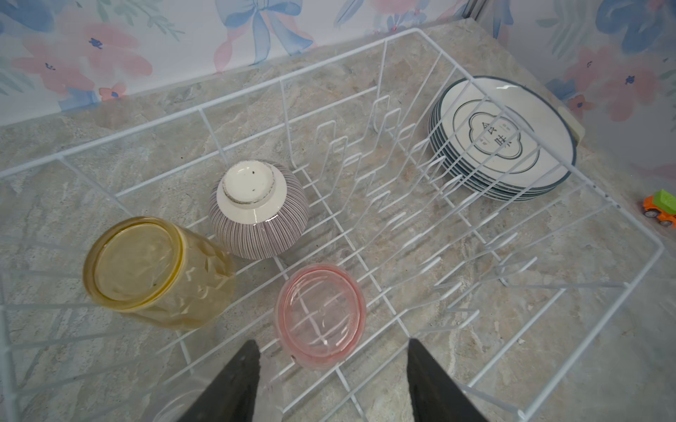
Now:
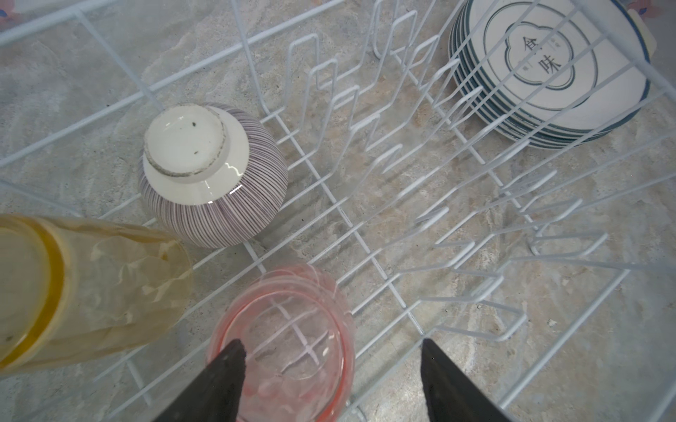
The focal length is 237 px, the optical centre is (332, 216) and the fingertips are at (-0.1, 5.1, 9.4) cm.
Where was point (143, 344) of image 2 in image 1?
[195, 326]
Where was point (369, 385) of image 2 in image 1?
[367, 383]
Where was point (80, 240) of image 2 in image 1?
[189, 237]
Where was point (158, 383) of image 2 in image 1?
[201, 360]
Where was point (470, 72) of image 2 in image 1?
[442, 145]
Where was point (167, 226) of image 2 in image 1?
[224, 239]
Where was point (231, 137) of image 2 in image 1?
[277, 181]
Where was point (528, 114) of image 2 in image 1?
[484, 174]
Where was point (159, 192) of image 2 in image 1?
[225, 214]
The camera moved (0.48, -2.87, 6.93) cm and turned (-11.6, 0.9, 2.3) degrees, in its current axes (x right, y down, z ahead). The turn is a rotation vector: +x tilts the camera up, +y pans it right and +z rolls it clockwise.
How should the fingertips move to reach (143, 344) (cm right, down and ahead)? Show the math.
In image 1: (195, 326)
Lens distortion: small
With the camera's turn undone = (195, 326) rotated by (11.6, -0.9, -2.3) degrees = (203, 278)
Disparity in y = 278 − 344 = -66 px
Pixels from centre = 278 − 216 = 62 px
Depth = (focal length × move down − pixels from centre × move ahead) / disparity = (237 × (-2.87) − 62 × 6.93) / (-66) = (-680.19 − 429.66) / (-66) = -1109.85 / (-66) = 16.8 cm
Right of the camera ≈ -13.5 cm
Down from the camera ≈ 8.5 cm
Offset = (right, down, depth) − fingertips = (-13.5, 8.5, 16.8) − (-0.1, 5.1, 9.4) = (-13.4, 3.4, 7.4) cm
Is that point where the fingertips would close? no
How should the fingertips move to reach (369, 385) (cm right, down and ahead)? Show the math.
In image 1: (367, 383)
Lens distortion: small
With the camera's turn undone = (367, 383) rotated by (11.6, -0.9, -2.3) degrees = (365, 318)
Disparity in y = 318 − 385 = -67 px
Pixels from centre = 318 − 216 = 102 px
Depth = (focal length × move down − pixels from centre × move ahead) / disparity = (237 × (-2.87) − 102 × 6.93) / (-67) = (-680.19 − 706.86) / (-67) = -1387.05 / (-67) = 20.7 cm
Right of the camera ≈ 3.3 cm
Down from the camera ≈ 13.8 cm
Offset = (right, down, depth) − fingertips = (3.3, 13.8, 20.7) − (-0.1, 5.1, 9.4) = (3.4, 8.7, 11.3) cm
Is that point where the fingertips would close? no
